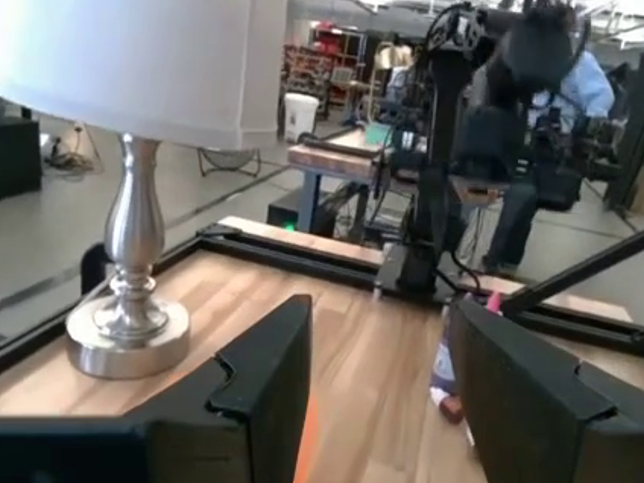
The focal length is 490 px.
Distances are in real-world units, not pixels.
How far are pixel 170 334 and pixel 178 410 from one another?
529mm

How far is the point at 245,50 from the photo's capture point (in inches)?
15.67

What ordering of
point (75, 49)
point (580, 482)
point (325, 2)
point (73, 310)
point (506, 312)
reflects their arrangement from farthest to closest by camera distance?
point (325, 2), point (506, 312), point (73, 310), point (75, 49), point (580, 482)

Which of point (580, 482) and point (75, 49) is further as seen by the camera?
point (75, 49)

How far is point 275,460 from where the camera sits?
71 millimetres

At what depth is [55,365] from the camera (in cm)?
53.3

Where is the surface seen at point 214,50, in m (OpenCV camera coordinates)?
(-0.083, -0.148, 0.382)

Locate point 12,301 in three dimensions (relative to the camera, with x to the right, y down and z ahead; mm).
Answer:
(-1403, 272, 2287)

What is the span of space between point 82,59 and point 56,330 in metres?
0.338

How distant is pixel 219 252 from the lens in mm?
870

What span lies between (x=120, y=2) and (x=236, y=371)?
1.222 feet

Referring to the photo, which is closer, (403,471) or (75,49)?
(75,49)

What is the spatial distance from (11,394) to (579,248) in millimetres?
4311

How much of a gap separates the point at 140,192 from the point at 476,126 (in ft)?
1.138

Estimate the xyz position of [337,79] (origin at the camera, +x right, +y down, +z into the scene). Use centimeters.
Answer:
(17.2, -170.6, 515.8)

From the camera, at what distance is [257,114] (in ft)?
1.414

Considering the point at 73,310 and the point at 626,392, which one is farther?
the point at 73,310

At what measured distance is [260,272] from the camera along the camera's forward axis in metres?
0.818

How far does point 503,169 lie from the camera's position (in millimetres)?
492

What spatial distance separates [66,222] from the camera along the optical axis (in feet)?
10.624

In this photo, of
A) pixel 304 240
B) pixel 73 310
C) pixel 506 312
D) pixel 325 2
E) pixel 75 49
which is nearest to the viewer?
pixel 75 49

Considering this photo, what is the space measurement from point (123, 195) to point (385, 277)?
43.7cm

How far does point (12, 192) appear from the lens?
3506 mm
